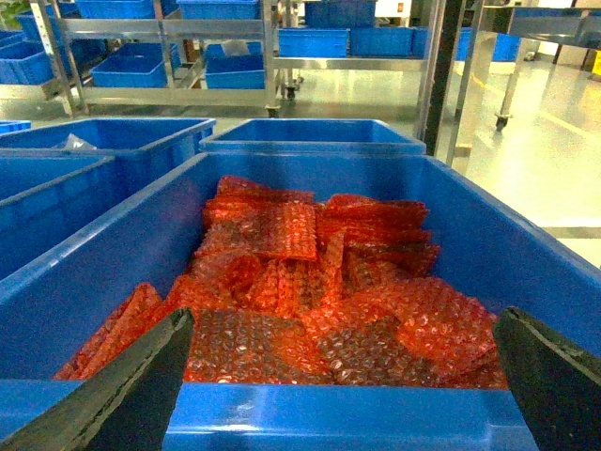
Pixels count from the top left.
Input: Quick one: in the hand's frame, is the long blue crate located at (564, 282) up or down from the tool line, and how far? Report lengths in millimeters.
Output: It's 75 mm down.
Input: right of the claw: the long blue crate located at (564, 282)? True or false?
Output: True
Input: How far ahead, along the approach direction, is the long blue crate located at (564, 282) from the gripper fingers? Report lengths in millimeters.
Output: Close to 115 mm.
